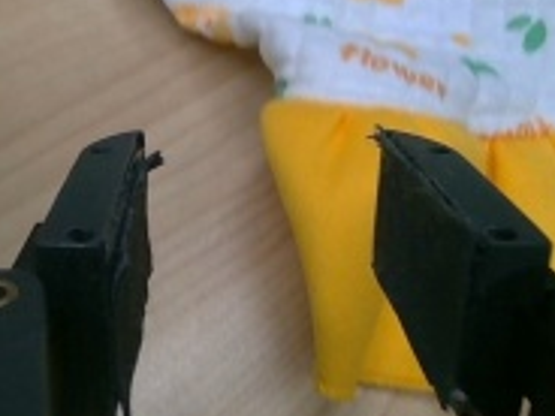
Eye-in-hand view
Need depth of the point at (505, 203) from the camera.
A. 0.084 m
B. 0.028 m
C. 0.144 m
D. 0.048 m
A. 0.084 m
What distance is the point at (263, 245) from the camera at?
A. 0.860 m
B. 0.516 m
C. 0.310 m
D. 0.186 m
D. 0.186 m
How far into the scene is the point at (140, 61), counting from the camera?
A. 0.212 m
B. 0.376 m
A. 0.212 m
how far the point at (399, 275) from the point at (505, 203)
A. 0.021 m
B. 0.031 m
A. 0.021 m
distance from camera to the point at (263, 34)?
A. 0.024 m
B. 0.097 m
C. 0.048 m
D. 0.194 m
D. 0.194 m
